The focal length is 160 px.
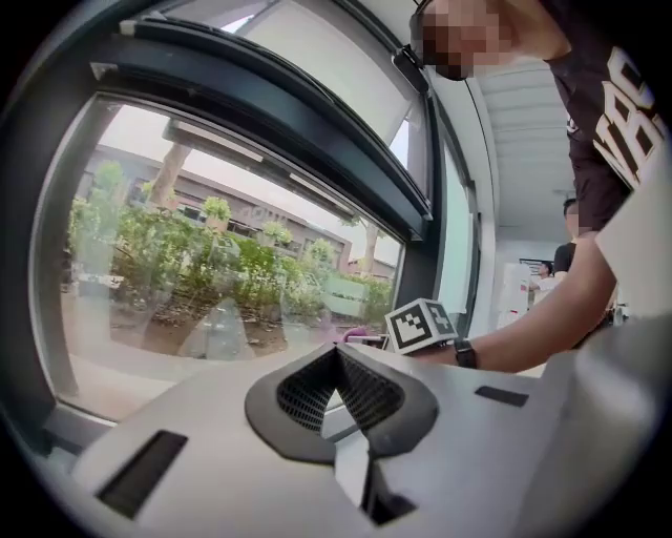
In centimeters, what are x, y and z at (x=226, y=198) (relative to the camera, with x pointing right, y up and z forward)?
(-17.3, 10.9, 21.1)

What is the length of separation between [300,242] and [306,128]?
7.59 inches

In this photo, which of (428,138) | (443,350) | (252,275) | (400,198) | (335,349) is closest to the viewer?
(335,349)

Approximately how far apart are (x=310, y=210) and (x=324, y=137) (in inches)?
5.34

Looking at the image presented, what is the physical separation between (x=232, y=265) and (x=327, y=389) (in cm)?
23.2

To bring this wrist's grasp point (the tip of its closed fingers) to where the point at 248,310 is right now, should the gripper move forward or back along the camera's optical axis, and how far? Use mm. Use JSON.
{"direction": "forward", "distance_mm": 143}

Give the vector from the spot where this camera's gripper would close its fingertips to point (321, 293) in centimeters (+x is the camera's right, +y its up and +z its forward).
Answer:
(-3.8, -0.6, 23.5)

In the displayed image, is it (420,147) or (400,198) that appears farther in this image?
(420,147)

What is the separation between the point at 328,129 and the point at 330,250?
8.98 inches

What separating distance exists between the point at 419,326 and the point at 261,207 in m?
0.301

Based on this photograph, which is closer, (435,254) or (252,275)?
(252,275)

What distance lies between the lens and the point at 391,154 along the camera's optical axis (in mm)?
275

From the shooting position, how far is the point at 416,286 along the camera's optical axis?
465 mm

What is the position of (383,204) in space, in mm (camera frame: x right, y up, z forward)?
(102, 132, 315)

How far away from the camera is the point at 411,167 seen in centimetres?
46.7

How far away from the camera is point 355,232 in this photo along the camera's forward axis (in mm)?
378

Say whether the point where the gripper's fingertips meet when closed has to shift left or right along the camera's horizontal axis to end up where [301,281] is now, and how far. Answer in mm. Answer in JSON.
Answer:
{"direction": "left", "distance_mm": 76}

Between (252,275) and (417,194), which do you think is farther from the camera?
(417,194)

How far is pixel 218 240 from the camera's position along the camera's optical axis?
21.5 cm

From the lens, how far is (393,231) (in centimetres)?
43.8

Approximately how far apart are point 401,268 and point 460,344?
36.1 cm

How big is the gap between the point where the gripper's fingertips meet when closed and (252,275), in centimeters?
21.2

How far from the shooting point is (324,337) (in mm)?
361

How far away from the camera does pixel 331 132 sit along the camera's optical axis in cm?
20.7

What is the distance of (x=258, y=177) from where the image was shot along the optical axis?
0.232 m

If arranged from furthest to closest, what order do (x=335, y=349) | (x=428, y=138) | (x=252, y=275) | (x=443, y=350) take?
(x=428, y=138) → (x=252, y=275) → (x=443, y=350) → (x=335, y=349)

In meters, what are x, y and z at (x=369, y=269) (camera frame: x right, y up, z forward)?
(0.092, -0.007, 0.428)
